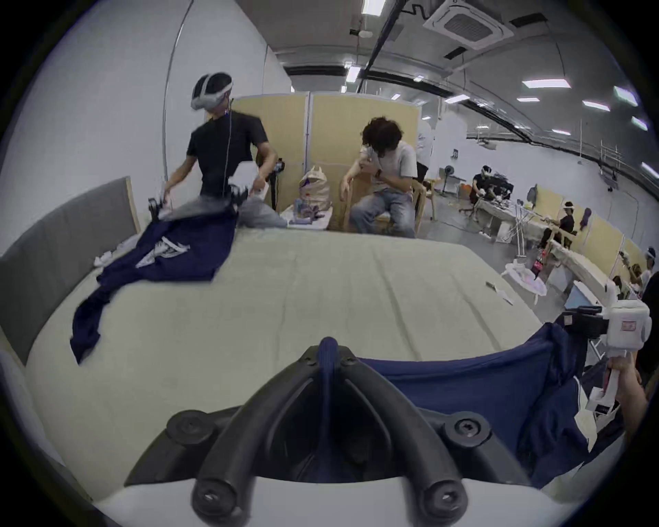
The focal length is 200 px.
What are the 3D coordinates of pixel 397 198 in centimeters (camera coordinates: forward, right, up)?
(130.9, 49.2, 47.8)

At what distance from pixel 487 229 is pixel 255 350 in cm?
447.7

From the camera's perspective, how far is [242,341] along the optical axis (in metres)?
0.362

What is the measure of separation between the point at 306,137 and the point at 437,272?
5.156 feet

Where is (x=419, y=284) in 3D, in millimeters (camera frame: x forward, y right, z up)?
(581, 290, -64)

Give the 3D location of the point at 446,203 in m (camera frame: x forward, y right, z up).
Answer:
(4.767, 3.342, 1.729)

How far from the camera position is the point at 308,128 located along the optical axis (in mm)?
1467

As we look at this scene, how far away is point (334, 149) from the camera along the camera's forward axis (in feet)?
5.153

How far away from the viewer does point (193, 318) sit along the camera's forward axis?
0.390m

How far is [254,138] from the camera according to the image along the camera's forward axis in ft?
2.940

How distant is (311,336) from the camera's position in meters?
0.394

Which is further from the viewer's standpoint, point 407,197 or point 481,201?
point 481,201

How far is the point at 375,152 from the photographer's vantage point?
1147 millimetres

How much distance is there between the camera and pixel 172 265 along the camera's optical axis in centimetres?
54.9

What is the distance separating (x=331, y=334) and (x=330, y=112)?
1.788 metres

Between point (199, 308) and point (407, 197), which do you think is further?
point (407, 197)

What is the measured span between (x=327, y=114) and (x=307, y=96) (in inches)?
10.14

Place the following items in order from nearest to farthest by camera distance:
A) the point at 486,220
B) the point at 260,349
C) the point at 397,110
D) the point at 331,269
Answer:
the point at 260,349 → the point at 331,269 → the point at 397,110 → the point at 486,220

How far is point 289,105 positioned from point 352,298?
1.770 metres

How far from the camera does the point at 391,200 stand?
52.39 inches

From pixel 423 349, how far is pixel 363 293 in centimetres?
22.0

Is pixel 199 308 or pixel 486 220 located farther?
pixel 486 220

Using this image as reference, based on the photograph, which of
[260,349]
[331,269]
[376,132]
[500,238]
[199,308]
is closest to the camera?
[260,349]
